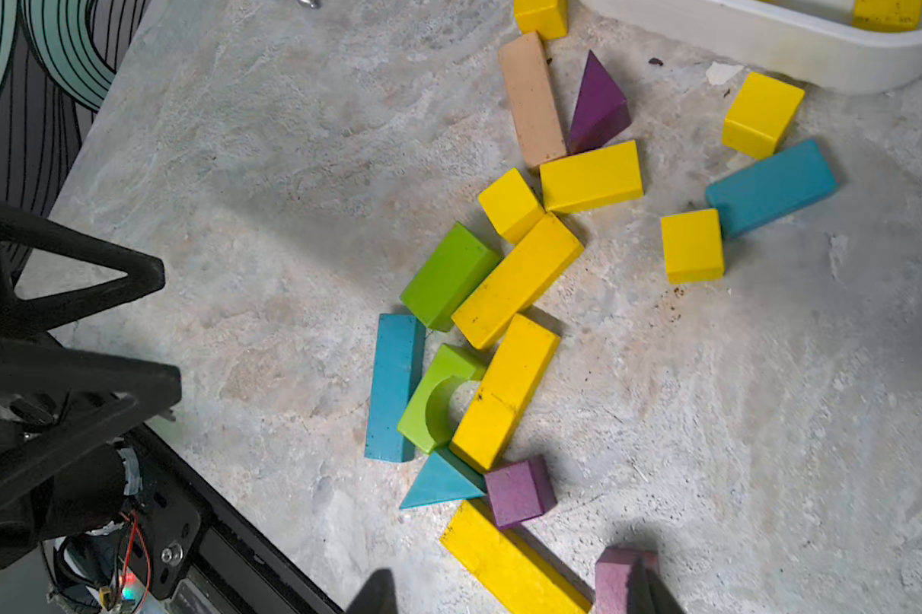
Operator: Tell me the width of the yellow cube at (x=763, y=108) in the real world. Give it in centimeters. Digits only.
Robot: 3.1
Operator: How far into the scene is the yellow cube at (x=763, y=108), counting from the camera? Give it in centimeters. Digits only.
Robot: 27.7
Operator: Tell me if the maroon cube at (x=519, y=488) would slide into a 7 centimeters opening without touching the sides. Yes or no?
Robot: yes
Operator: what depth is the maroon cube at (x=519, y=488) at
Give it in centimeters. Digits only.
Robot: 28.5
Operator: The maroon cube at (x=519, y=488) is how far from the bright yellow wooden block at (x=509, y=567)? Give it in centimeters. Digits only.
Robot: 4.5
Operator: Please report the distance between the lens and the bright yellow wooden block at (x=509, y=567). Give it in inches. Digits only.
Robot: 11.5
